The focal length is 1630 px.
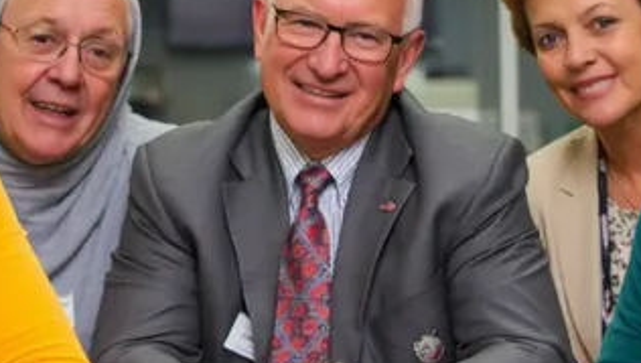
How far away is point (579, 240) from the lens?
309cm

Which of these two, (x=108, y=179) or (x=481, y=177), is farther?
(x=108, y=179)

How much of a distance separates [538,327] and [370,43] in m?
0.58

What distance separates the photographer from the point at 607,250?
120 inches

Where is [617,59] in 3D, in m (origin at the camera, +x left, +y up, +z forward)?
(-0.56, 0.23, 3.09)

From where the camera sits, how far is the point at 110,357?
101 inches

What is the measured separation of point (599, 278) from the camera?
3.05 meters

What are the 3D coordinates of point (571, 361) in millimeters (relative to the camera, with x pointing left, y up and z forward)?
(-397, -286, 2594)

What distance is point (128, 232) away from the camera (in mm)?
2754

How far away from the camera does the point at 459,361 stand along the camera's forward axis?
2.59 m

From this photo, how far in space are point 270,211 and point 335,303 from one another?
19 cm

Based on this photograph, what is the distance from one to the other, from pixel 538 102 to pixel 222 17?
1487mm

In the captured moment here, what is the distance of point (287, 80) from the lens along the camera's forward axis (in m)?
2.78

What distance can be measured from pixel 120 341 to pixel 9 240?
0.29 m

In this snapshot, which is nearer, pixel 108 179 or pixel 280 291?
pixel 280 291

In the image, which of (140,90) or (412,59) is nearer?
(412,59)

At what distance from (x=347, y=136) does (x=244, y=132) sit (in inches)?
7.3

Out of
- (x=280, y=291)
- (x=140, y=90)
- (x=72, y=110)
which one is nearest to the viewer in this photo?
(x=280, y=291)

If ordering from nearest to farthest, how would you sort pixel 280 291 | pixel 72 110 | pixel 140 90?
pixel 280 291 < pixel 72 110 < pixel 140 90

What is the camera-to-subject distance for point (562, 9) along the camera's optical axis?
313cm

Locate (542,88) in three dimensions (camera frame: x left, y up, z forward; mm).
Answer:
(-984, 414, 7223)

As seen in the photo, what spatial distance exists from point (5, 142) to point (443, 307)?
3.35ft

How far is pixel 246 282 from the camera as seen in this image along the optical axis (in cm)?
262
